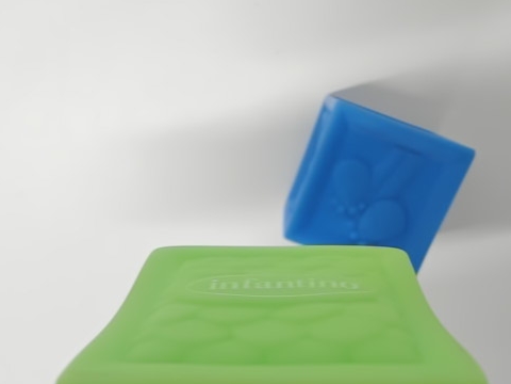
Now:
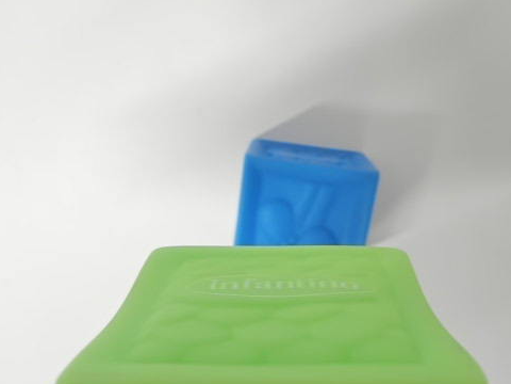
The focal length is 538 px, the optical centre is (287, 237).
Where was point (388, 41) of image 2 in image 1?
[493, 22]
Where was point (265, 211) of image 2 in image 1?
[340, 170]
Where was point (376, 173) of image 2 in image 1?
[471, 153]
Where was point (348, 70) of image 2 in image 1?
[445, 44]
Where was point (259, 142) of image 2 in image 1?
[334, 99]
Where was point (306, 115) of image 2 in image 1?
[388, 82]
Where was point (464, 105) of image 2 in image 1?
out of view
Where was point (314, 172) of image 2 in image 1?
[404, 137]
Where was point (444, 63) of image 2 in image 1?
out of view
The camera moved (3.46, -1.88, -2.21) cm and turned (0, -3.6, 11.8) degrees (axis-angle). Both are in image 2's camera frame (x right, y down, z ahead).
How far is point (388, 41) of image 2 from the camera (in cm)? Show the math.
Same point in image 1: (493, 22)
Lens distortion: small
With the camera's turn undone = (493, 22) rotated by (0, 3.6, -11.8) degrees = (482, -25)
Shift in x = 482 - 388 = 94 px
Pixels from centre = 482 - 287 = 195 px
Depth = (focal length · move right - pixels from centre · move ahead) / shift = (538 · 3.46 - 195 · (-2.21)) / 94 = (1861.48 - (-430.95)) / 94 = 2292.43 / 94 = 24.4 cm
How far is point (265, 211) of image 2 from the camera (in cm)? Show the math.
Same point in image 1: (340, 170)
Lens distortion: small
With the camera's turn undone = (340, 170) rotated by (0, 3.6, -11.8) degrees = (359, 157)
Shift in x = 359 - 265 = 94 px
Pixels from centre = 359 - 287 = 72 px
Depth = (focal length · move right - pixels from centre · move ahead) / shift = (538 · 3.46 - 72 · (-2.21)) / 94 = (1861.48 - (-159.12)) / 94 = 2020.6 / 94 = 21.5 cm
